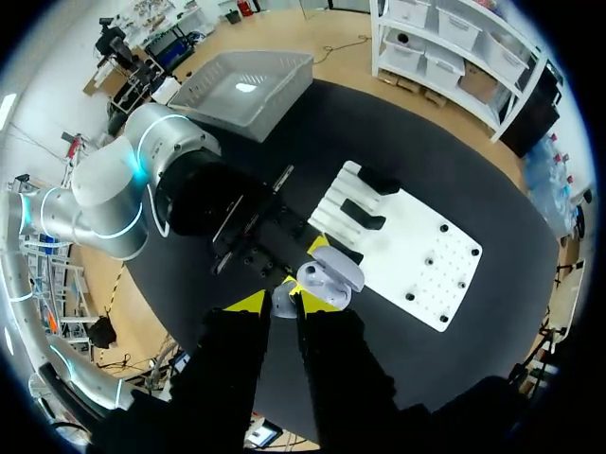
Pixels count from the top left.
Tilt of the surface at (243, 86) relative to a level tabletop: 1°
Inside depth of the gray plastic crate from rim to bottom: 8 cm
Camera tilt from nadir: 16°
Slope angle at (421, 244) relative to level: 1°
